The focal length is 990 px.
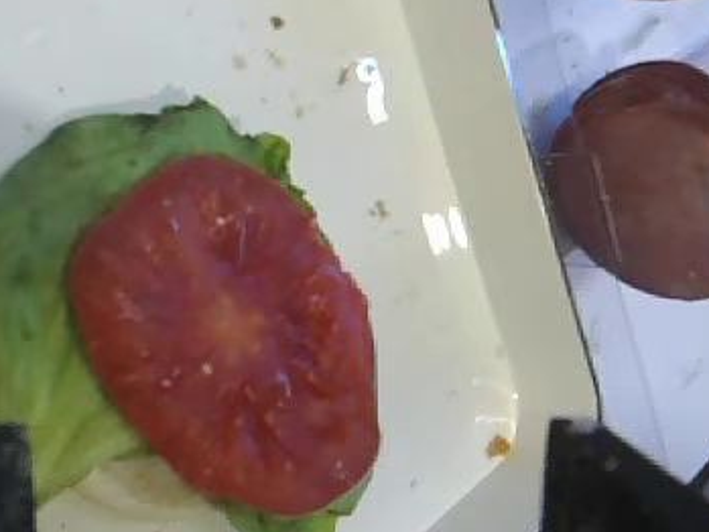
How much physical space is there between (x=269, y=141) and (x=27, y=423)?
91 millimetres

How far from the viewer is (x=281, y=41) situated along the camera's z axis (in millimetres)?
260

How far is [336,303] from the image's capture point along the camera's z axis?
0.230m

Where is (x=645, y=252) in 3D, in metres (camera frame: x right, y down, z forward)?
(0.087, -0.004, 0.308)

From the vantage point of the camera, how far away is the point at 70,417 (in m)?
0.198

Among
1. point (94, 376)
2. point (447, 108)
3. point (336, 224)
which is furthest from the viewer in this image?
point (447, 108)

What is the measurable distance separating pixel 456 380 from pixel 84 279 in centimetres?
14.6

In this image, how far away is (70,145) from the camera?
21.0cm

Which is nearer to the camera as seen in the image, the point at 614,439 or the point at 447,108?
the point at 614,439

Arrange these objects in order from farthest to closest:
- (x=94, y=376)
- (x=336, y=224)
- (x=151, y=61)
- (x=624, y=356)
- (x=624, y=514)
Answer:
(x=624, y=356) > (x=336, y=224) > (x=151, y=61) > (x=94, y=376) > (x=624, y=514)

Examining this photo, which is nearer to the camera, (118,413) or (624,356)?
(118,413)

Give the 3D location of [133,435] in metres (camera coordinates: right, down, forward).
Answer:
(-0.045, 0.035, 0.202)

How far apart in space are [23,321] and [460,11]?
15.6cm

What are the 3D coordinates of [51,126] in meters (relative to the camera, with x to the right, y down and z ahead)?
(-0.067, -0.031, 0.215)

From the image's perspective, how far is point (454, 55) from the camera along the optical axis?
29.1 cm

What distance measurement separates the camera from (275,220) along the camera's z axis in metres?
0.224

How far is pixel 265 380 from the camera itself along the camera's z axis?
21.5 cm

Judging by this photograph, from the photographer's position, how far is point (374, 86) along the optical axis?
0.284m

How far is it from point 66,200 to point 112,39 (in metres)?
0.045

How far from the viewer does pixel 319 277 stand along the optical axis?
0.747ft

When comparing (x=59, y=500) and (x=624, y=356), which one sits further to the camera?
(x=624, y=356)

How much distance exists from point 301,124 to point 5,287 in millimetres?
100

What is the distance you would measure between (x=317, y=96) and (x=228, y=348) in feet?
0.290
